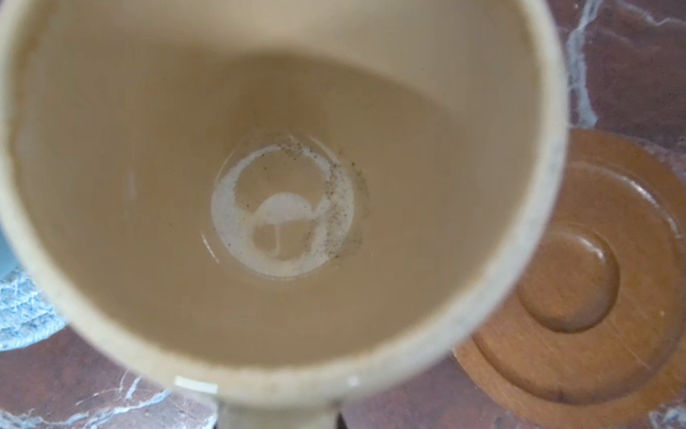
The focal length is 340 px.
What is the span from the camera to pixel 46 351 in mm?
128

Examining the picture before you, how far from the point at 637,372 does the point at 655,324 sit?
0.064 feet

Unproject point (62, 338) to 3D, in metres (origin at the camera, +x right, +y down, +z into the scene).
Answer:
(-0.121, 0.051, 0.129)

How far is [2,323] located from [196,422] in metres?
0.090

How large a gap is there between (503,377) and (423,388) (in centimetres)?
3.0

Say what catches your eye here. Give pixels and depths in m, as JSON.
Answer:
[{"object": "brown coaster", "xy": [590, 288], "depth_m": 0.163}]

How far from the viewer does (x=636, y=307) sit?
0.542 ft

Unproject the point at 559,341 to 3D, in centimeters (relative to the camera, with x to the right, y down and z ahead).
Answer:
(8.4, 4.7, 15.9)

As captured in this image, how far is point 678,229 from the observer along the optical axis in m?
0.167

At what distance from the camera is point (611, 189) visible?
0.534 ft

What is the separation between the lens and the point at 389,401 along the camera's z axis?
153 mm

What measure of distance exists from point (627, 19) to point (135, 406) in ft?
0.864

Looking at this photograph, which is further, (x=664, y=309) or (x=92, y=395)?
(x=664, y=309)

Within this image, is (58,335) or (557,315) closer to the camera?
(58,335)

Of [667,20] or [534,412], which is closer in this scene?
[534,412]

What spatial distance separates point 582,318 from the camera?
162mm

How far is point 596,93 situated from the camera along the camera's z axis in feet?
0.565

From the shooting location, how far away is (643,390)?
163 mm
